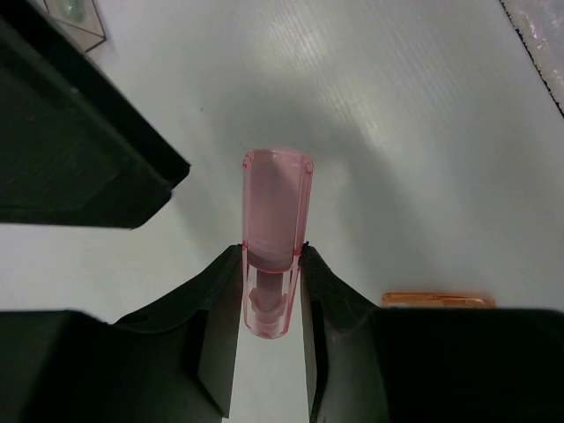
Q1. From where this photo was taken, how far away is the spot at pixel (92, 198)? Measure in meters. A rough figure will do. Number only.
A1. 0.07

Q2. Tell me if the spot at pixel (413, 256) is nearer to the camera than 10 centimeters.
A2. no

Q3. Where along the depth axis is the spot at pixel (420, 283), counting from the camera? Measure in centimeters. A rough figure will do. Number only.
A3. 28

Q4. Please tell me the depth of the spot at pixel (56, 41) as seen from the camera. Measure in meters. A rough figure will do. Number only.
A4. 0.11

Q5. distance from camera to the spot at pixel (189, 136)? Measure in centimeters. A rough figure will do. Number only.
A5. 33

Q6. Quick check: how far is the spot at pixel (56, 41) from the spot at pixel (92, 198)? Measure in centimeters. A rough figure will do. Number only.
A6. 8

